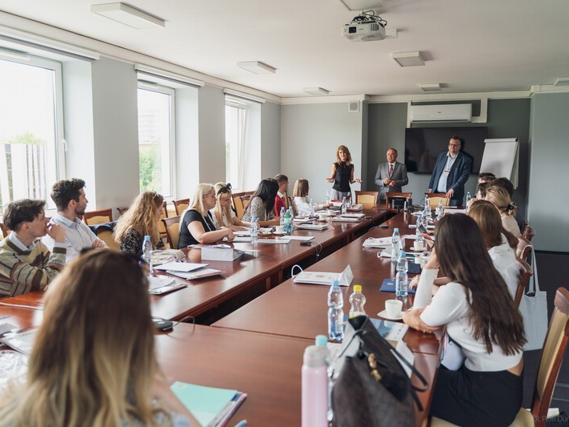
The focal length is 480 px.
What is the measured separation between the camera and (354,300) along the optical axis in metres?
2.04

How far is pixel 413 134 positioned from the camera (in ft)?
30.2

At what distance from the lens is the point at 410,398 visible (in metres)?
1.03

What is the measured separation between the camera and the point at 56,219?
3422 mm

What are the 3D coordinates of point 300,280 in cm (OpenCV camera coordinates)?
(9, 37, 266)

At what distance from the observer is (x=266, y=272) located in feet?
9.58

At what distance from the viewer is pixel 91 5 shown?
4023mm

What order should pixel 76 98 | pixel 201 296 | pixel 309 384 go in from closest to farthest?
pixel 309 384, pixel 201 296, pixel 76 98

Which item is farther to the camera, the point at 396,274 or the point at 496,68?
the point at 496,68

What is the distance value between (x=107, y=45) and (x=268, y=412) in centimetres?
511

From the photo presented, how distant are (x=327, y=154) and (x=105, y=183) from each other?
498 cm

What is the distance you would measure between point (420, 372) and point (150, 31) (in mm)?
4388

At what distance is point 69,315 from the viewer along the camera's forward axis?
81cm

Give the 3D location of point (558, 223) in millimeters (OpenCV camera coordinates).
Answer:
(4567, 174, 7899)

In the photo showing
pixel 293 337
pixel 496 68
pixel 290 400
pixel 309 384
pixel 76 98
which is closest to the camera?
pixel 309 384

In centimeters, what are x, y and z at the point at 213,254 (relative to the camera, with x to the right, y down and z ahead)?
(-48, 27, 323)

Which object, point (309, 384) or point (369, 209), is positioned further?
point (369, 209)

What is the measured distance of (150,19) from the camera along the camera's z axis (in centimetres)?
430

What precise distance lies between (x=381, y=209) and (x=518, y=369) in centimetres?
527

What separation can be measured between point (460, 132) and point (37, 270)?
7.98 meters

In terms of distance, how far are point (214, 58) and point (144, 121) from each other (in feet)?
4.73

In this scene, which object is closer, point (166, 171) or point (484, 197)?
point (484, 197)

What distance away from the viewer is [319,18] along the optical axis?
4243 millimetres
